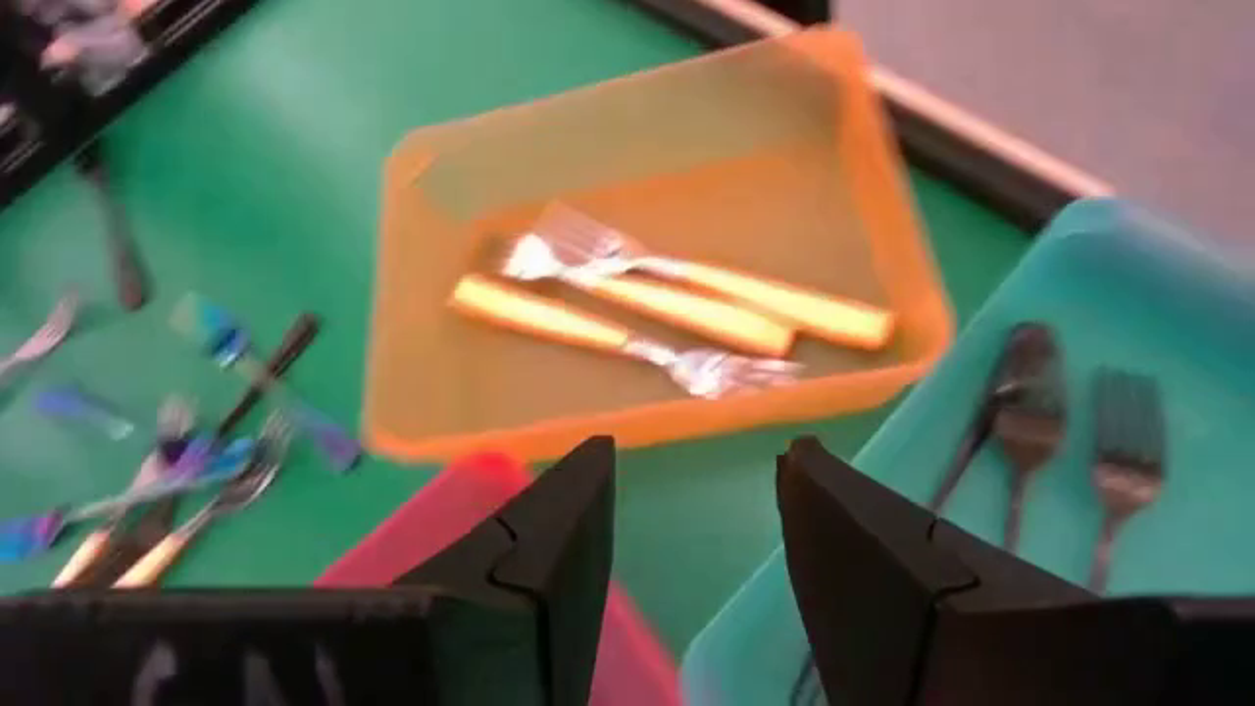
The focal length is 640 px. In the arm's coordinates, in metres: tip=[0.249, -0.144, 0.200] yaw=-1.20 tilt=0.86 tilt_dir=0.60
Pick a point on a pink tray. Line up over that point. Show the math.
Pink tray: pixel (481, 479)
Going straight down, the gripper lands at: (765, 583)
Gap right in the picture ≈ -0.116 m
Gap up in the picture ≈ 0.044 m
Picture right, in the arm's axes = (cos(yaw), sin(yaw)) = (cos(-1.20), sin(-1.20)) = (0.362, -0.932)
Picture up, in the arm's axes = (-sin(yaw), cos(yaw)) = (0.932, 0.362)
Move = gap right × picture right + gap up × picture up = -0.116 × (0.362, -0.932) + 0.044 × (0.932, 0.362) = (-0.001, 0.124) m
New position = tip + move = (0.249, -0.144) + (-0.001, 0.124) = (0.248, -0.020) m
Length of the move = √((-0.001)² + 0.124²) = 0.124 m
Already lined up (within 0.02 m)? 0.124 ≥ 0.02, so no
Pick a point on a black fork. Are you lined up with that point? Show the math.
Black fork: pixel (1126, 393)
Going straight down, the gripper lands at: (765, 583)
Gap right in the picture ≈ 0.158 m
Gap up in the picture ≈ 0.077 m
Picture right, in the arm's axes = (cos(yaw), sin(yaw)) = (cos(-1.20), sin(-1.20)) = (0.362, -0.932)
Picture up, in the arm's axes = (-sin(yaw), cos(yaw)) = (0.932, 0.362)
Move = gap right × picture right + gap up × picture up = 0.158 × (0.362, -0.932) + 0.077 × (0.932, 0.362) = (0.129, -0.119) m
New position = tip + move = (0.249, -0.144) + (0.129, -0.119) = (0.378, -0.263) m
Length of the move = √(0.129² + (-0.119)²) = 0.176 m
Lined up (within 0.02 m)? 0.176 ≥ 0.02, so no
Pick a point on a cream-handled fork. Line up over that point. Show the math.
Cream-handled fork: pixel (848, 322)
Going straight down, the gripper lands at: (765, 583)
Gap right in the picture ≈ 0.047 m
Gap up in the picture ≈ 0.120 m
Picture right, in the arm's axes = (cos(yaw), sin(yaw)) = (cos(-1.20), sin(-1.20)) = (0.362, -0.932)
Picture up, in the arm's axes = (-sin(yaw), cos(yaw)) = (0.932, 0.362)
Move = gap right × picture right + gap up × picture up = 0.047 × (0.362, -0.932) + 0.120 × (0.932, 0.362) = (0.129, 0.000) m
New position = tip + move = (0.249, -0.144) + (0.129, 0.000) = (0.378, -0.144) m
Length of the move = √(0.129² + 0.000²) = 0.129 m
Already lined up (within 0.02 m)? 0.129 ≥ 0.02, so no
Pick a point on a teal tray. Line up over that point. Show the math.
Teal tray: pixel (1140, 287)
Going straight down, the gripper lands at: (765, 583)
Gap right in the picture ≈ 0.167 m
Gap up in the picture ≈ 0.117 m
Picture right, in the arm's axes = (cos(yaw), sin(yaw)) = (cos(-1.20), sin(-1.20)) = (0.362, -0.932)
Picture up, in the arm's axes = (-sin(yaw), cos(yaw)) = (0.932, 0.362)
Move = gap right × picture right + gap up × picture up = 0.167 × (0.362, -0.932) + 0.117 × (0.932, 0.362) = (0.169, -0.113) m
New position = tip + move = (0.249, -0.144) + (0.169, -0.113) = (0.418, -0.257) m
Length of the move = √(0.169² + (-0.113)²) = 0.203 m
Already lined up (within 0.02 m)? 0.203 ≥ 0.02, so no
